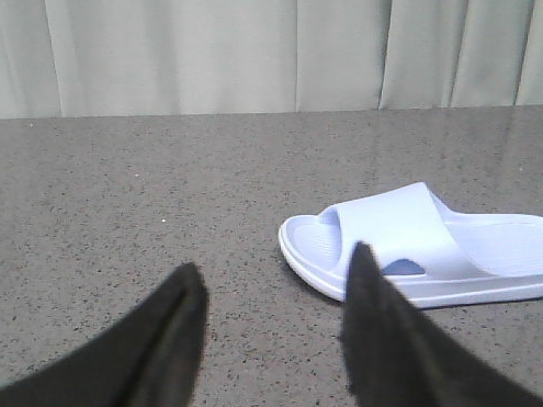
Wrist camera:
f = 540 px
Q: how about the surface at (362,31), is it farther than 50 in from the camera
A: Nope.
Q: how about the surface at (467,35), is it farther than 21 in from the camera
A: Yep.
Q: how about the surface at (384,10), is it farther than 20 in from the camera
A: Yep.
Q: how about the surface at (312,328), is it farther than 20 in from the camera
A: Nope.
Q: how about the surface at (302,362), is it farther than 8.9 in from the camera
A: Yep.
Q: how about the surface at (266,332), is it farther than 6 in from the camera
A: Yep.
